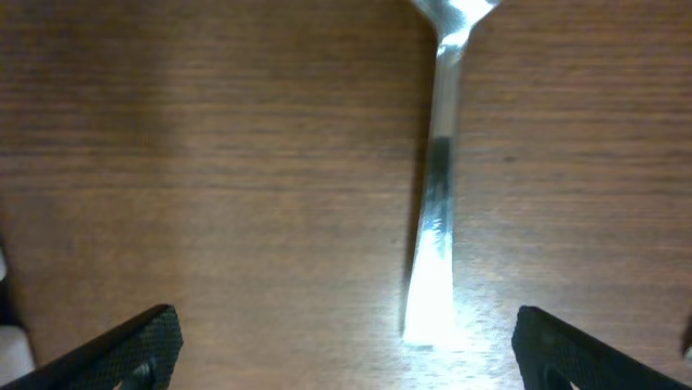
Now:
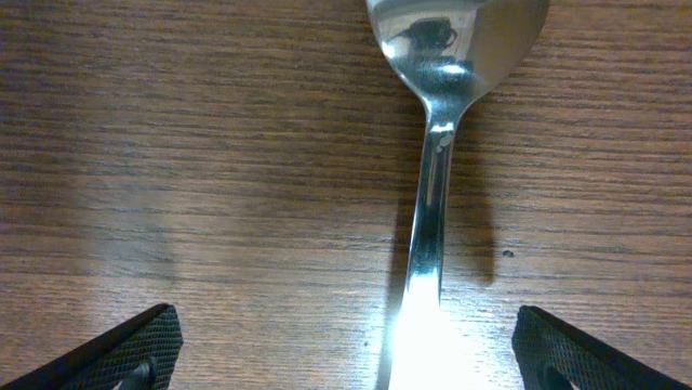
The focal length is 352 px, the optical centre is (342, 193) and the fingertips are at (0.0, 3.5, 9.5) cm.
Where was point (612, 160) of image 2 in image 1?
[596, 76]
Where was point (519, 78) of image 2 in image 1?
[517, 8]
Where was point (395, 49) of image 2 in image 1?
out of view
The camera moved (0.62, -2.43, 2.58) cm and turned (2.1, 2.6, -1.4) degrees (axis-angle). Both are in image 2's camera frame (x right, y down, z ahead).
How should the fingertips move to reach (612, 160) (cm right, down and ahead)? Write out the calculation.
In image 1: (596, 76)
Lens distortion: small
Corrected for the turn = (596, 76) rotated by (-2.1, -2.6, 1.4) degrees = (572, 99)
Disparity in y = 99 − 160 = -61 px
Pixels from centre = 99 − 193 = -94 px
Depth = (focal length × move down − pixels from centre × move ahead) ÷ disparity = (352 × (-2.43) − (-94) × 2.58) ÷ (-61) = (-855.36 − (-242.52)) ÷ (-61) = -612.84 ÷ (-61) = 10.0 cm
Right of the camera = (x − centre x) × depth ÷ focal length = (612 − 342) × 10.0 ÷ 352 = 7.7 cm
Down from the camera = (y − centre y) × depth ÷ focal length = (160 − 193) × 10.0 ÷ 352 = -0.9 cm
Offset = (right, down, depth) − fingertips = (7.7, -0.9, 10.0) − (0.0, 3.5, 9.5) = (7.7, -4.4, 0.5) cm
Would the fingertips close on that exact spot? no
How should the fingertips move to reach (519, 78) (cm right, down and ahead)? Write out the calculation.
In image 1: (517, 8)
Lens distortion: small
Corrected for the turn = (517, 8) rotated by (-2.1, -2.6, 1.4) degrees = (499, 32)
Disparity in y = 32 − 78 = -46 px
Pixels from centre = 32 − 193 = -161 px
Depth = (focal length × move down − pixels from centre × move ahead) ÷ disparity = (352 × (-2.43) − (-161) × 2.58) ÷ (-46) = (-855.36 − (-415.38)) ÷ (-46) = -439.98 ÷ (-46) = 9.6 cm
Right of the camera = (x − centre x) × depth ÷ focal length = (519 − 342) × 9.6 ÷ 352 = 4.8 cm
Down from the camera = (y − centre y) × depth ÷ focal length = (78 − 193) × 9.6 ÷ 352 = -3.1 cm
Offset = (right, down, depth) − fingertips = (4.8, -3.1, 9.6) − (0.0, 3.5, 9.5) = (4.8, -6.6, 0.1) cm
Would the fingertips close on that exact spot? no
